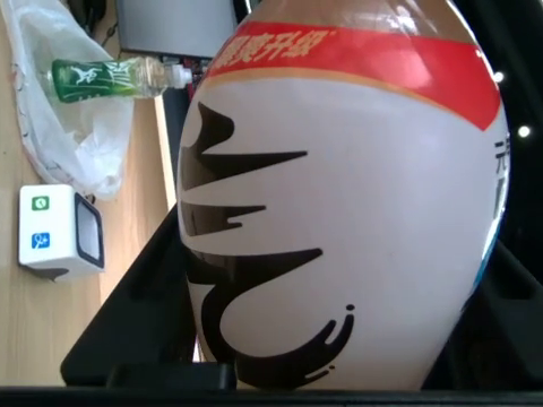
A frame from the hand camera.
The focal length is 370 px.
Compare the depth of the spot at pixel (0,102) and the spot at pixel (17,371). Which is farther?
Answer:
spot at pixel (0,102)
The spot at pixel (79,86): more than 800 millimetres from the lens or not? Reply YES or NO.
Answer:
NO.
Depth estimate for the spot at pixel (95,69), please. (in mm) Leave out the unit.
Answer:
636
